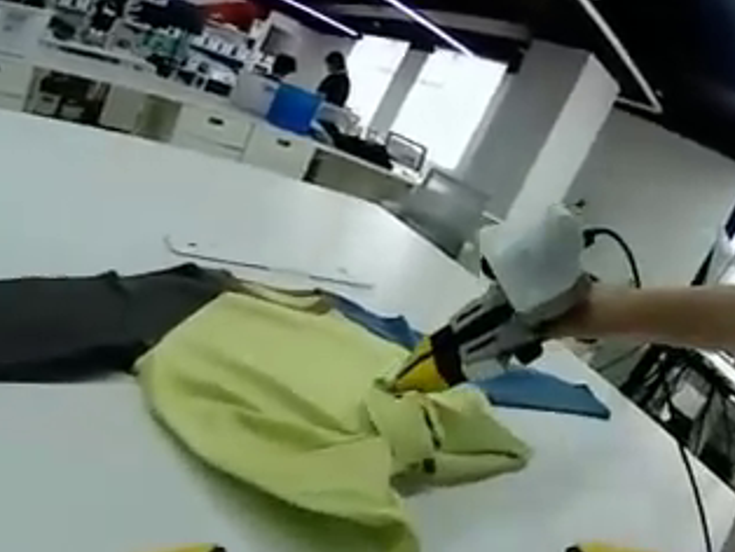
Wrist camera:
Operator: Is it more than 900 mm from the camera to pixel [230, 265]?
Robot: No
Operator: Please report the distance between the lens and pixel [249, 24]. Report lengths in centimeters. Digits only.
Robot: 596.3
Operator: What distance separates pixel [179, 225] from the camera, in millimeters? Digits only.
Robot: 591
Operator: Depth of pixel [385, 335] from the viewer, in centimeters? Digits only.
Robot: 55.0
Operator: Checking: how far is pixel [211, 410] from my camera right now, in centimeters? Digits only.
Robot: 30.2
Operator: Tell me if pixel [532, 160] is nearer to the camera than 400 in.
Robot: Yes
